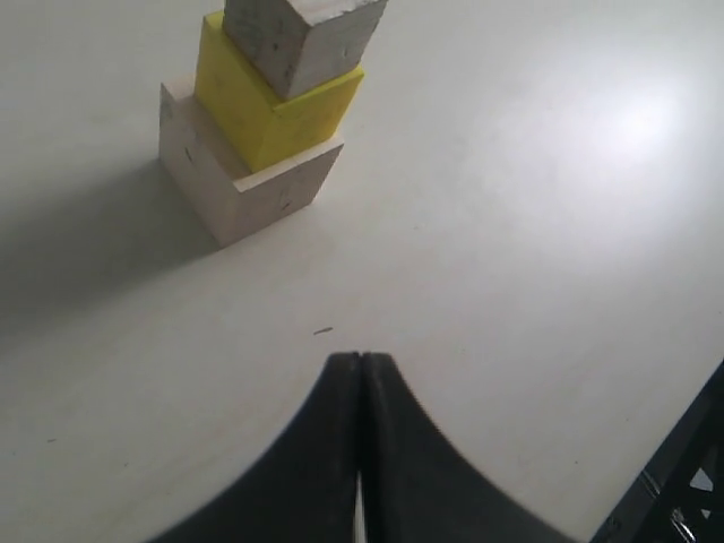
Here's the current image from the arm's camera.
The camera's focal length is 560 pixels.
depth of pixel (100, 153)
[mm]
Close to 374 mm.
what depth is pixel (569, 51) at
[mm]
593 mm, roughly.
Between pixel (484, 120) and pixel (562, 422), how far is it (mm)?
They're about 265 mm apart.
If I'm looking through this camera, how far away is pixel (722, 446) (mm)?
It's about 488 mm away.
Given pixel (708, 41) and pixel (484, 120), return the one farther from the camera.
Pixel (708, 41) is further away.
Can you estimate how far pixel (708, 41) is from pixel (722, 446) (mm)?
Looks like 492 mm.
